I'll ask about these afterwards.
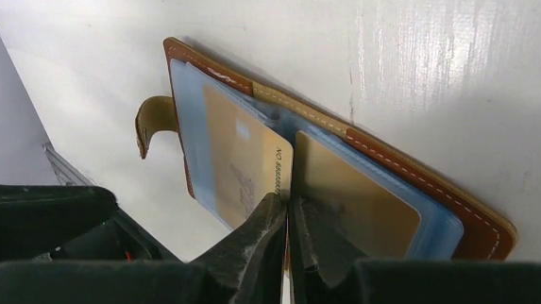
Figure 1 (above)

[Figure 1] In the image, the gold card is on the right.
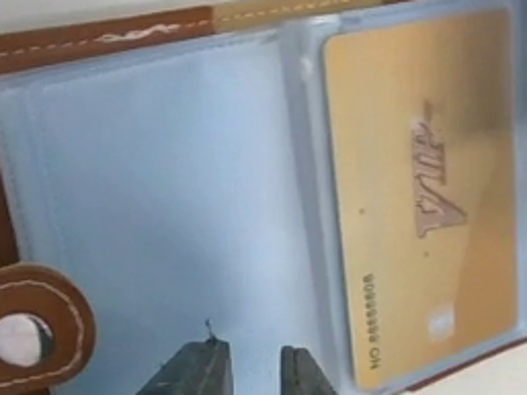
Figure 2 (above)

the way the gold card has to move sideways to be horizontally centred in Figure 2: left.
